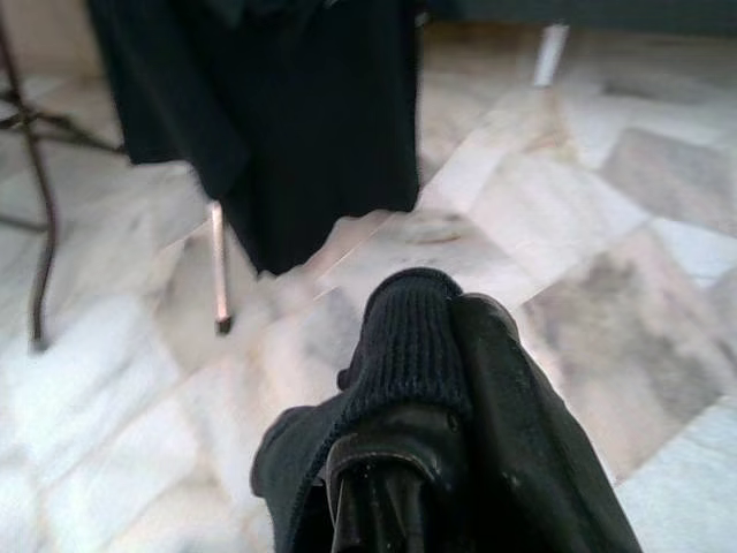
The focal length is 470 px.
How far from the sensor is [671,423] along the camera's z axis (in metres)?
0.755

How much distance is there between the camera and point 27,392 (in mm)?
875

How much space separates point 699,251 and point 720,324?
0.162 metres

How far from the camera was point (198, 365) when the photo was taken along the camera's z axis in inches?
34.51

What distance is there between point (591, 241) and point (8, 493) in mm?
1173

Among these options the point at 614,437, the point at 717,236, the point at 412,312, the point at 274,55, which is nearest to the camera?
the point at 412,312

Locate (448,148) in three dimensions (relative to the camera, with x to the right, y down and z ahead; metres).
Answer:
(0.197, -0.302, 1.142)

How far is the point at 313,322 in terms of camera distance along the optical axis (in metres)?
0.906

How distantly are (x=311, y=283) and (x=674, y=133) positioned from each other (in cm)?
94.3

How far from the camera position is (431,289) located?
0.088 m

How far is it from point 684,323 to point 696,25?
596 mm

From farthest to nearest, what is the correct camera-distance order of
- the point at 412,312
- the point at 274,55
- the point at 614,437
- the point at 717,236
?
the point at 717,236
the point at 614,437
the point at 274,55
the point at 412,312

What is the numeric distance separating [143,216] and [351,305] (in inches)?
22.49

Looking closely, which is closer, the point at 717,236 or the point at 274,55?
the point at 274,55

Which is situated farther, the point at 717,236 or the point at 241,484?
the point at 717,236

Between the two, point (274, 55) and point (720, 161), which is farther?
point (720, 161)

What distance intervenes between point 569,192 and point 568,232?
113 millimetres

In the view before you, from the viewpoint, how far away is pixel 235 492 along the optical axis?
0.754 m

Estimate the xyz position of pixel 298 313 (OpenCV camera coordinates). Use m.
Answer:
(-0.139, 0.087, 0.918)

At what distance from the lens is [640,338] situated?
33.05 inches

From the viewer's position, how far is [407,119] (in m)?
0.742

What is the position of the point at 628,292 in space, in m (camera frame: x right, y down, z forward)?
(0.503, 0.043, 0.891)

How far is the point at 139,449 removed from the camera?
802mm
